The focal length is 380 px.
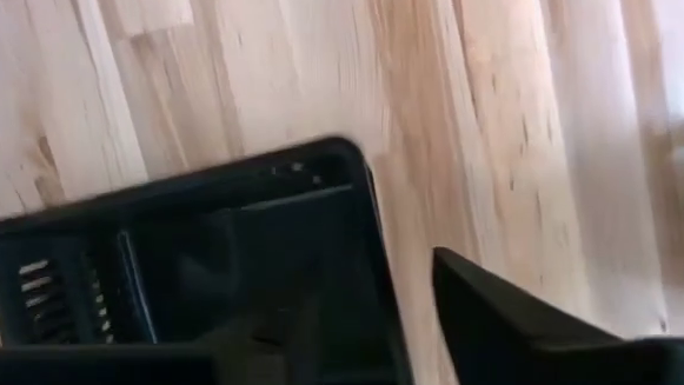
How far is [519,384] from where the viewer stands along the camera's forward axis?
6.0cm

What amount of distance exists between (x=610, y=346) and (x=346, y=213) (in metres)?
0.16

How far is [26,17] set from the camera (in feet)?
0.64

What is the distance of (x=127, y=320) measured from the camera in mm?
204

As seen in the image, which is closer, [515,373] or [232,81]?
[515,373]

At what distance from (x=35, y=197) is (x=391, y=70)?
0.20m

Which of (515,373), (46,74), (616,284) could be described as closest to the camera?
(515,373)

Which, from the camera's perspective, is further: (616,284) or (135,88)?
(616,284)

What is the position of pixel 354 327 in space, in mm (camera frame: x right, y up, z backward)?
(7, -74, -207)

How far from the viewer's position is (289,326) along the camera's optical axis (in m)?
0.06

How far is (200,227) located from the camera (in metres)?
0.20

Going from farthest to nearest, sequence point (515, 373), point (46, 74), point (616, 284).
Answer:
point (616, 284) > point (46, 74) > point (515, 373)

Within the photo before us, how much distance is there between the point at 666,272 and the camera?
0.22m

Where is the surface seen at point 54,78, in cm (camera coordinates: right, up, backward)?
(-14.8, 5.9, -19.7)

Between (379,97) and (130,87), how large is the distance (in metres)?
0.13

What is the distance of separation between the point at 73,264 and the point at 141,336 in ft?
0.17

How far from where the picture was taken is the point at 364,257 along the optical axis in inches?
7.96

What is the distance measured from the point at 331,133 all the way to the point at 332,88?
24mm

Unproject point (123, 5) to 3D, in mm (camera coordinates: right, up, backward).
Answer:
(-112, 96, -195)

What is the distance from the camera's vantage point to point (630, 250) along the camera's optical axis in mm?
218

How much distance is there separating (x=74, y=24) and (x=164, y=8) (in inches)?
1.80

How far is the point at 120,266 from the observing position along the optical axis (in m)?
0.20

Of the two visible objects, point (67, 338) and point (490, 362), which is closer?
point (490, 362)
